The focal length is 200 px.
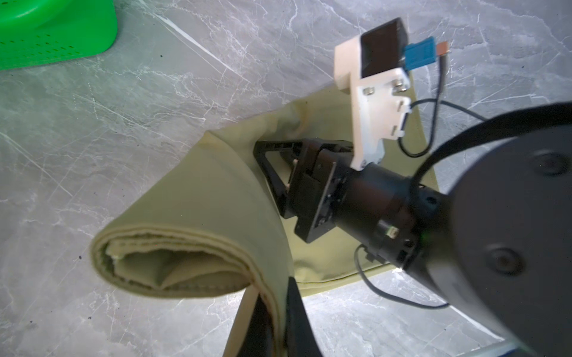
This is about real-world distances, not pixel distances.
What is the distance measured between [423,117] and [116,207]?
0.396m

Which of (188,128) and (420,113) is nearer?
(188,128)

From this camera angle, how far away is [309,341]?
0.060 meters

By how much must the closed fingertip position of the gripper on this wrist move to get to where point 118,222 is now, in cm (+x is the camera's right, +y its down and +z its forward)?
(-5.4, -3.6, -2.6)

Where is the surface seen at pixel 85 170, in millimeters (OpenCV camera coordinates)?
(-221, -4, 229)

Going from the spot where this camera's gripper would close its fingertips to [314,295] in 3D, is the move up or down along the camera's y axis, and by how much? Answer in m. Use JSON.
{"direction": "down", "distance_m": 0.089}

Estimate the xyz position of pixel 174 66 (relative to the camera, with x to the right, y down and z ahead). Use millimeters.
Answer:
(-125, -122, 241)

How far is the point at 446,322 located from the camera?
260 millimetres

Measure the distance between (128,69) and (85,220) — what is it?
0.172 m

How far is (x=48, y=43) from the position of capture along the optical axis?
0.611ft

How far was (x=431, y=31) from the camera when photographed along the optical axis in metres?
0.270

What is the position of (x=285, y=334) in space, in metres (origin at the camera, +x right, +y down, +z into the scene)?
(0.002, 0.050, 0.067)

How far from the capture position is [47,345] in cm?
22.2

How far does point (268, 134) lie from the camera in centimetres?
23.1

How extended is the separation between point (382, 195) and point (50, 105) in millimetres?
354

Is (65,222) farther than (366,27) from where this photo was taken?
No

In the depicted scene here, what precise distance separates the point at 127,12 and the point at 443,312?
0.527 meters

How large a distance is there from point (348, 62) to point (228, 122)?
0.152 meters

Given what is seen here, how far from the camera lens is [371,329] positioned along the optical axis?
0.252 m

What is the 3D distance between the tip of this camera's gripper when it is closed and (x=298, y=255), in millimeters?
144

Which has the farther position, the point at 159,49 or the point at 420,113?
the point at 420,113

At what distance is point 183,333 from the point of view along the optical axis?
0.766 ft

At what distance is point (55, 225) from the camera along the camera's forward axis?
0.225 m

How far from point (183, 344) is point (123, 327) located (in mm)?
70

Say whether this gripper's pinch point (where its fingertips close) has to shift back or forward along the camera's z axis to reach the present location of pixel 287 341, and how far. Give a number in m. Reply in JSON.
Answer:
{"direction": "back", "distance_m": 0.031}
